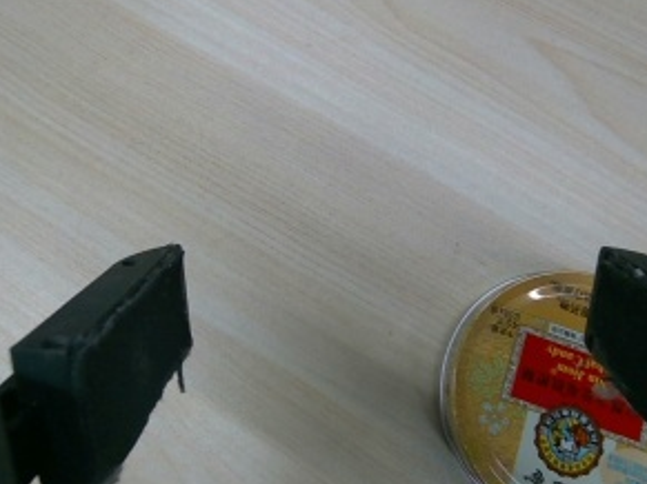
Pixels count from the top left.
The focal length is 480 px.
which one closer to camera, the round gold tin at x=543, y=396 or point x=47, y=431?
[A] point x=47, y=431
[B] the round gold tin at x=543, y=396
A
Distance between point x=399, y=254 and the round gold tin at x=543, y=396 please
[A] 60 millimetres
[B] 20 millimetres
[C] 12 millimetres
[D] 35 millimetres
A
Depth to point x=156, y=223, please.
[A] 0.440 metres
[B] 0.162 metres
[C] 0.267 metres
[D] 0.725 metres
B
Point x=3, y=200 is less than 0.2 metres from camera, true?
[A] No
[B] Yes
B
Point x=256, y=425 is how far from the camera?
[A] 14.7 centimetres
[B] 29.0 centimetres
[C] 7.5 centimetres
A
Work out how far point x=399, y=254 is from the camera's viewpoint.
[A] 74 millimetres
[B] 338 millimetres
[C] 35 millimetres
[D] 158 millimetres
D
